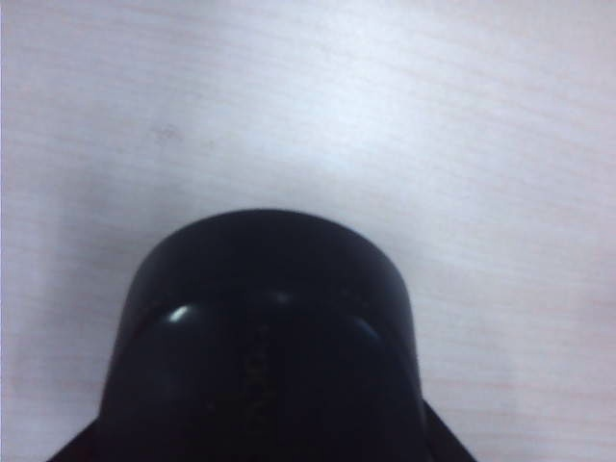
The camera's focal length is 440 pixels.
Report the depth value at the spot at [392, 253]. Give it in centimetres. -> 9.8
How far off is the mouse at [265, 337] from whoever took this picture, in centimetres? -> 6.8
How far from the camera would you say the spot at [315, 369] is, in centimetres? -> 6.9
